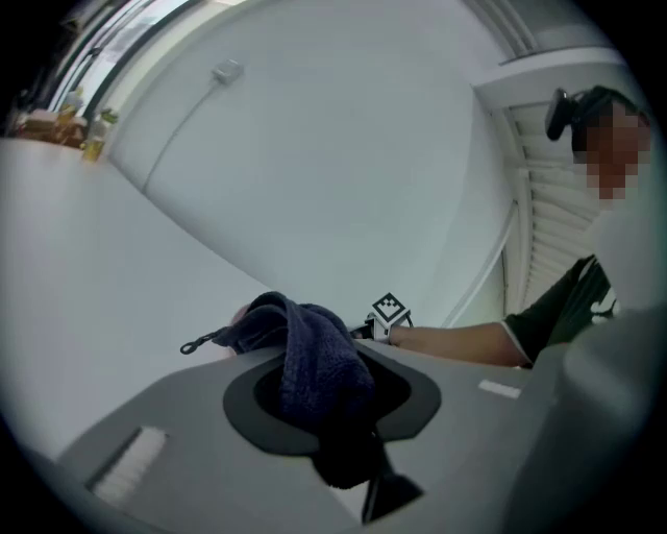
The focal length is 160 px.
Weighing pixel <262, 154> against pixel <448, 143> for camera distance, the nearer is pixel <262, 154>.
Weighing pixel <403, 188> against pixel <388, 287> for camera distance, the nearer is pixel <403, 188>.
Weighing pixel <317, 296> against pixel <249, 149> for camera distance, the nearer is pixel <249, 149>.
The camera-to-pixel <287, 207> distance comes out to 50.5 cm.
